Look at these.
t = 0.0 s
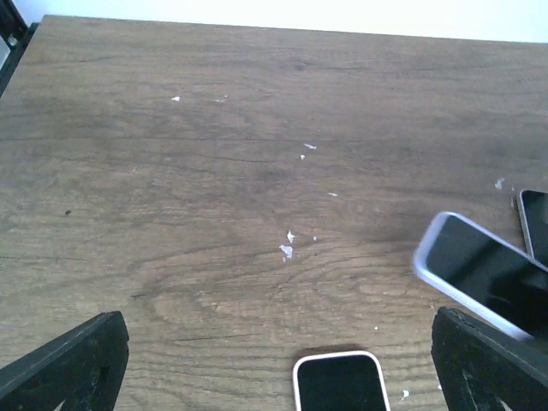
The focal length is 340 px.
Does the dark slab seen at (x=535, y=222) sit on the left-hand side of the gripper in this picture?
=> no
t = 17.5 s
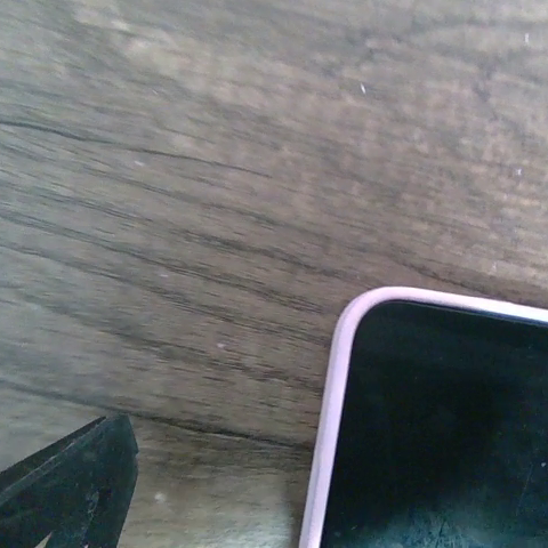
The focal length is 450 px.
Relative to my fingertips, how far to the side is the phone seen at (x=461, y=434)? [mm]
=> right 29 mm
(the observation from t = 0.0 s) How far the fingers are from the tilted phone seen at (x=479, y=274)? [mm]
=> about 241 mm
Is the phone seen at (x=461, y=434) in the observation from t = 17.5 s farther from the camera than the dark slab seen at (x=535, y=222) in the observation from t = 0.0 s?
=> no
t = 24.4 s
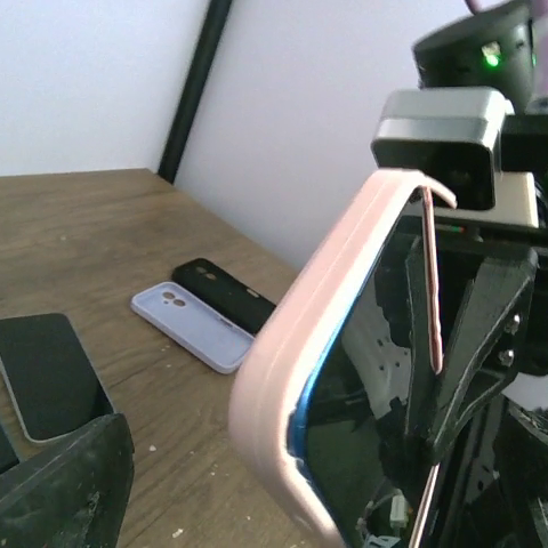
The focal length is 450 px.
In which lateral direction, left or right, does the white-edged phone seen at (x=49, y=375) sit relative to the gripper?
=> left
